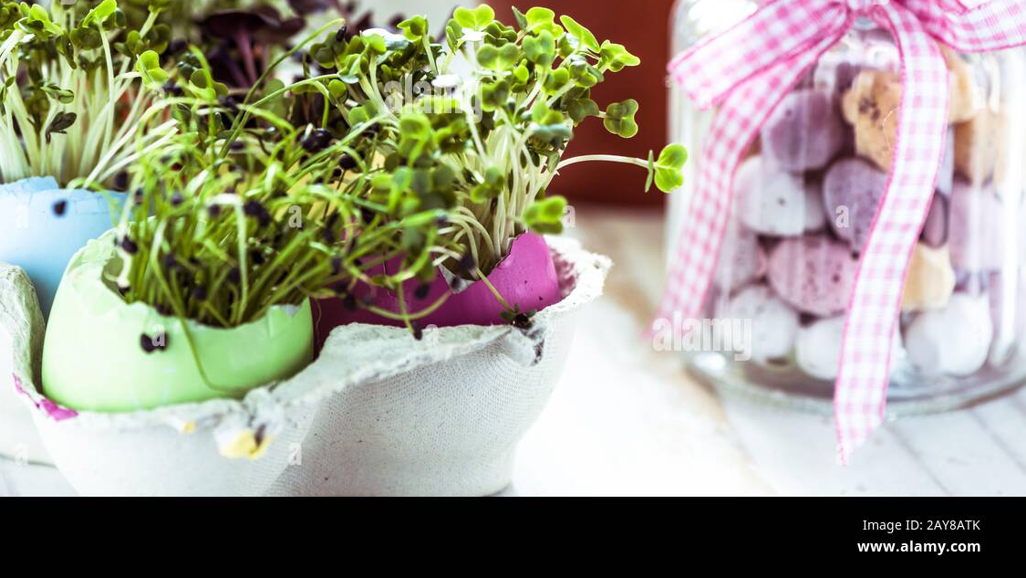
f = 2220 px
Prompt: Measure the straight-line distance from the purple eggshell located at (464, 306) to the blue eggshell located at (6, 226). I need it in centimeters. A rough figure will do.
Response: around 8 centimeters

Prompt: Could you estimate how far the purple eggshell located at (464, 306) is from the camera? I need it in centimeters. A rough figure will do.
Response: around 39 centimeters

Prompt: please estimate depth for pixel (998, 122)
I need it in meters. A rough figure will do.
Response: around 0.45 meters

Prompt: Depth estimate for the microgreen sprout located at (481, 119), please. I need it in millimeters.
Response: around 389 millimeters

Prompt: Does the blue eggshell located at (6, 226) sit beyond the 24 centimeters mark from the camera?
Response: yep

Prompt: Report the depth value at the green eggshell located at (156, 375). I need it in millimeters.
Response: around 367 millimeters

